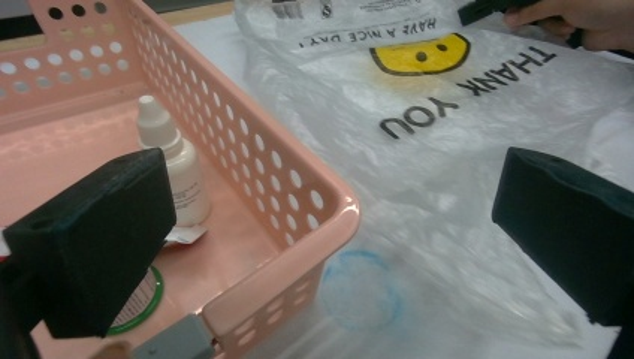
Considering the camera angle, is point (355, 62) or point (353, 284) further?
point (355, 62)

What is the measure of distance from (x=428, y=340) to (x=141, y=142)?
0.18 m

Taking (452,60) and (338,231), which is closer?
(338,231)

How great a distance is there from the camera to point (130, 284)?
0.224 ft

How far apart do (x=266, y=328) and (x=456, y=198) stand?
0.16 metres

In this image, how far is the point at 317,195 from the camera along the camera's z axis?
135 millimetres

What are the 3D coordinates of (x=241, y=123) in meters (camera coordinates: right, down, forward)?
(-0.039, -0.029, 0.168)

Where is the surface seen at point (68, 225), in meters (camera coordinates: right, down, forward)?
(-0.042, 0.008, 0.054)

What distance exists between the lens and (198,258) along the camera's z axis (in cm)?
18.8

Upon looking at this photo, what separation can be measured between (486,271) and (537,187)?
15.0 cm

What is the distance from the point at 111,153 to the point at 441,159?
25.6cm

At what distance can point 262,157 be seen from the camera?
163 mm

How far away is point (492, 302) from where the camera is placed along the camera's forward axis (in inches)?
7.24

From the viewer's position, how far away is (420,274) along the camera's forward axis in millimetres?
193

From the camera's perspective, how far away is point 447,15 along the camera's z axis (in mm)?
422

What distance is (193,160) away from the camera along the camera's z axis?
174mm

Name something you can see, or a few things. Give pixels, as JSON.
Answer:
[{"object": "small dropper bottle", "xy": [171, 160]}]

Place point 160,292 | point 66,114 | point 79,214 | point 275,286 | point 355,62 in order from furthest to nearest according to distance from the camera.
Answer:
point 355,62
point 66,114
point 160,292
point 275,286
point 79,214
